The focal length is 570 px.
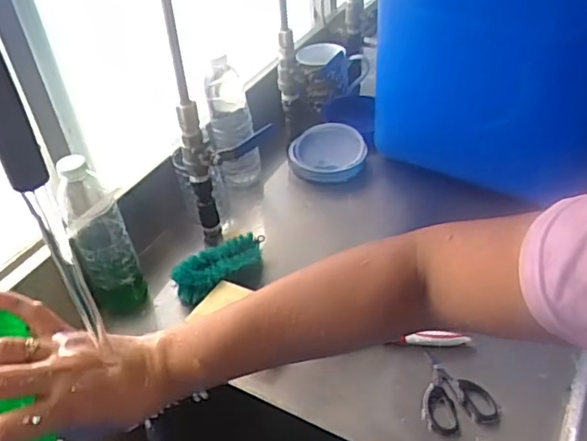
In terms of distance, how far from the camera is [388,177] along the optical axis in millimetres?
856

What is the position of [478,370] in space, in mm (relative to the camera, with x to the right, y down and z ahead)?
(200, 162, 619)

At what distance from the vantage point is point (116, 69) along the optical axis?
2.990 ft

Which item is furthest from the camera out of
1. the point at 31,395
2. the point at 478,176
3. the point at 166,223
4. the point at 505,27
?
the point at 166,223

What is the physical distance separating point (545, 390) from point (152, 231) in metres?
0.60

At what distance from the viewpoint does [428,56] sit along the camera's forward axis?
0.74m

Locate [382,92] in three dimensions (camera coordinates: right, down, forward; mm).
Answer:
(132, -191, 853)

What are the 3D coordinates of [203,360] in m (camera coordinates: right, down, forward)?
(-0.065, 0.102, 0.419)

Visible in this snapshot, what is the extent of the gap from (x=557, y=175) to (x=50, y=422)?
671 mm

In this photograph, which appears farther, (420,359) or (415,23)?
(415,23)

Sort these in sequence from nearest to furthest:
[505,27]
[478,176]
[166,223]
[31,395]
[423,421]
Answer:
[31,395]
[423,421]
[505,27]
[478,176]
[166,223]

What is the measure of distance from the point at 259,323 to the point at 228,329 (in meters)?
0.02

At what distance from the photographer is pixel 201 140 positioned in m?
0.73

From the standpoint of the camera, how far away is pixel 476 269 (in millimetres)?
379

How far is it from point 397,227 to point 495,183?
0.15 metres

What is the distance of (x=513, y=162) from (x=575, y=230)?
480mm

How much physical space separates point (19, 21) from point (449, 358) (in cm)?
61.0

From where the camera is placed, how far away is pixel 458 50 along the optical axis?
0.71 meters

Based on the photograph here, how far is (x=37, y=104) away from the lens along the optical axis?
705mm

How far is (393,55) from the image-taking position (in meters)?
0.79

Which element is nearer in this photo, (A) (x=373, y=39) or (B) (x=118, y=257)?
(B) (x=118, y=257)

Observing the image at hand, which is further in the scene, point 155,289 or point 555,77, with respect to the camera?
point 155,289

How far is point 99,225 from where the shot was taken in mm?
643
